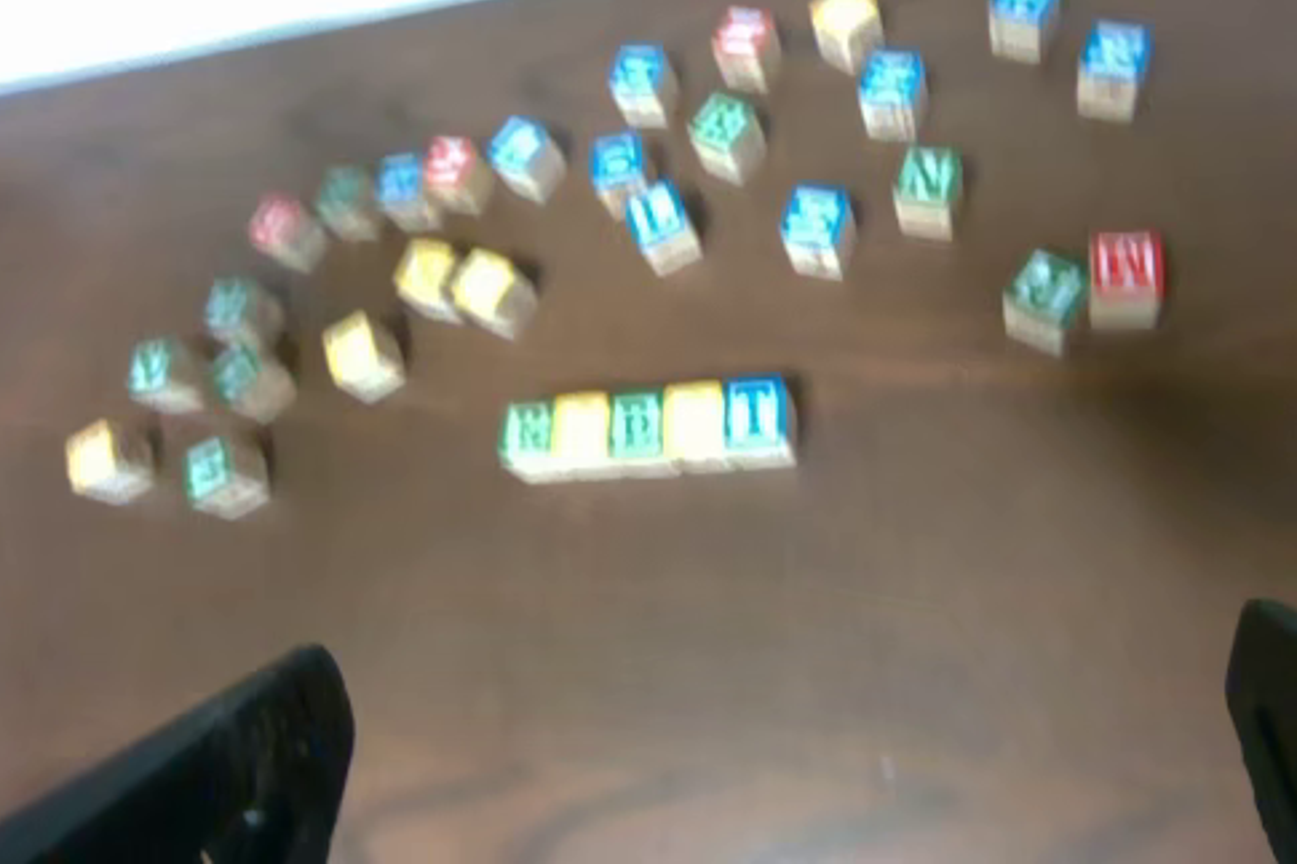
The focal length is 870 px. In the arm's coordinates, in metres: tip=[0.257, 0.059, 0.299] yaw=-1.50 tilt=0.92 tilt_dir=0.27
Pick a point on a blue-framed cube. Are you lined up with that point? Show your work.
Blue-framed cube: at (1119, 46)
Where the gripper would land if it went straight down: (953, 784)
Offset right in the image: about 0.119 m
Offset up in the image: about 0.345 m
Image right, in the arm's axes = (cos(yaw), sin(yaw)) = (cos(-1.50), sin(-1.50)) = (0.071, -0.997)
Image up, in the arm's axes = (-sin(yaw), cos(yaw)) = (0.997, 0.071)
Move = offset right * image right + offset up * image up = 0.119 * (0.071, -0.997) + 0.345 * (0.997, 0.071) = (0.352, -0.094) m
New position = tip + move = (0.257, 0.059) + (0.352, -0.094) = (0.609, -0.035) m
Distance to move = sqrt(0.352^2 + (-0.094)^2) = 0.364 m
Lined up (within 0.02 m)? 0.364 >= 0.02, so no
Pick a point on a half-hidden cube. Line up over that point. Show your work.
Half-hidden cube: at (1046, 290)
Where the gripper would land if it went straight down: (953, 784)
Offset right in the image: about 0.064 m
Offset up in the image: about 0.209 m
Image right, in the arm's axes = (cos(yaw), sin(yaw)) = (cos(-1.50), sin(-1.50)) = (0.071, -0.997)
Image up, in the arm's axes = (-sin(yaw), cos(yaw)) = (0.997, 0.071)
Move = offset right * image right + offset up * image up = 0.064 * (0.071, -0.997) + 0.209 * (0.997, 0.071) = (0.213, -0.049) m
New position = tip + move = (0.257, 0.059) + (0.213, -0.049) = (0.470, 0.010) m
Distance to move = sqrt(0.213^2 + (-0.049)^2) = 0.219 m
Lined up already (within 0.02 m)? 0.219 >= 0.02, so no
